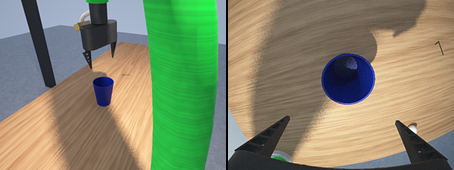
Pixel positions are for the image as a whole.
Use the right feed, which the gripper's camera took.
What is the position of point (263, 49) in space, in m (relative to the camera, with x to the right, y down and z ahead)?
(-0.189, -0.084, 0.274)

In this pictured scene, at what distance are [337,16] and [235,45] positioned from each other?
281mm

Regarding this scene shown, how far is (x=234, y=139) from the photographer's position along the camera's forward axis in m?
0.389

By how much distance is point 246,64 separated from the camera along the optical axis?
28.4cm

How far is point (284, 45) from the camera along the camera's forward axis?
10.76 inches

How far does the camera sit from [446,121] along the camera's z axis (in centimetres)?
37.4

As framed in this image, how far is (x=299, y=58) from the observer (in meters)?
0.285

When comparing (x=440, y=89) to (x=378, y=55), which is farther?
(x=440, y=89)

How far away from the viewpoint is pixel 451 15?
241 millimetres

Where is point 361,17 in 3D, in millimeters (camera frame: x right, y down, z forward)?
(45, -145, 255)

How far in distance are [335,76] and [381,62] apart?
112 millimetres

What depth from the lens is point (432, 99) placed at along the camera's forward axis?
1.096 ft

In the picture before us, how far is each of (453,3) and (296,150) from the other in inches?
27.19

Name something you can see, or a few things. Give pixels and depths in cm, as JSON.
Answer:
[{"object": "hex key", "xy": [440, 47], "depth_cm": 27.5}, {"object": "cup", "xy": [348, 78], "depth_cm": 29.1}]

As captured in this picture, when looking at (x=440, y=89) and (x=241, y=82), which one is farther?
(x=440, y=89)

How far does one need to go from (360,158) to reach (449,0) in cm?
58.7

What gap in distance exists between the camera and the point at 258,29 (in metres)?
0.255
